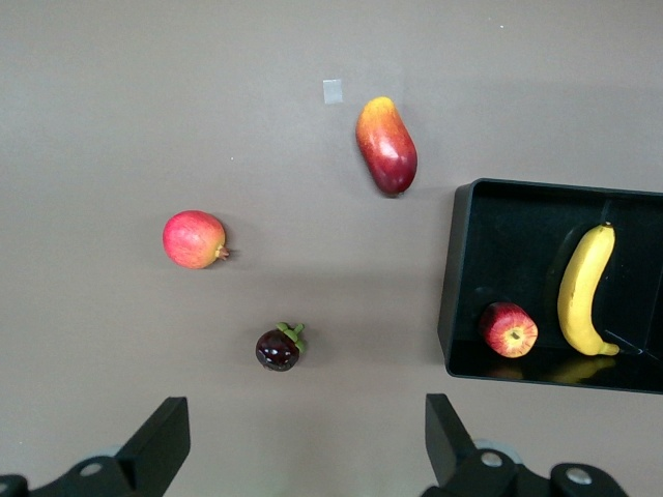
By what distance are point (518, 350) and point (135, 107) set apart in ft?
1.98

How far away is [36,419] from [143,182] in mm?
428

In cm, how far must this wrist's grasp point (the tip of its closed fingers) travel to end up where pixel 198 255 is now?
38.9

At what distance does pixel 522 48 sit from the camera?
1.664 feet

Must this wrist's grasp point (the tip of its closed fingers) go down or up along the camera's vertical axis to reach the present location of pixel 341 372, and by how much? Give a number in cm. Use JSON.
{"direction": "down", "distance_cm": 11.6}

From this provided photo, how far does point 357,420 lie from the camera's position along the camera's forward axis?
614mm

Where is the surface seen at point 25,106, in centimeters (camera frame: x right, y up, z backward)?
(-42.3, 20.1, -54.5)

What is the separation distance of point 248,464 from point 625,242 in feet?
2.13

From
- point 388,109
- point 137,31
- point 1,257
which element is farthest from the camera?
point 1,257

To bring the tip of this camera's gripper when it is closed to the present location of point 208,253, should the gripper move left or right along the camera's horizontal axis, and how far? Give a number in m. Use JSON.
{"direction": "left", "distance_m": 0.152}

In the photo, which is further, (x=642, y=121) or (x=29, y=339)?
(x=29, y=339)

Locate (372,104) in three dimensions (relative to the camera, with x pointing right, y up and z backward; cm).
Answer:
(4.6, 18.3, -49.2)

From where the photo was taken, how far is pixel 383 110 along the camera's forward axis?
0.49 meters

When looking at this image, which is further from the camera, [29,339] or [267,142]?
[29,339]

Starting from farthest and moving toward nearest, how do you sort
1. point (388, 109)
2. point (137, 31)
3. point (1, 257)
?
point (1, 257) > point (137, 31) > point (388, 109)

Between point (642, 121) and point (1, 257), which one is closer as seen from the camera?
point (642, 121)

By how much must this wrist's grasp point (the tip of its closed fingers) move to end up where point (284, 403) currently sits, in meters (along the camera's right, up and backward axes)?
(-0.067, -0.168, -0.449)

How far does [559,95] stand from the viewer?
0.52 meters

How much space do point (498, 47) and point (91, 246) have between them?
0.62 m

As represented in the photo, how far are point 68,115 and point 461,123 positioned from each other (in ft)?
1.75

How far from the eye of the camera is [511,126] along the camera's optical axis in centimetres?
52.6

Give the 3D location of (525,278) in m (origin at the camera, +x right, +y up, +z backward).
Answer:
(0.270, -0.035, -0.565)

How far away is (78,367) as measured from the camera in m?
0.62

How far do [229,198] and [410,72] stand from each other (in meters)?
0.29

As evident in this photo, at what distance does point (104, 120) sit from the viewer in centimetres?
54.5

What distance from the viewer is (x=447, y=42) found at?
20.05 inches

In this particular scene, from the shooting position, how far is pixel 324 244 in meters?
0.56
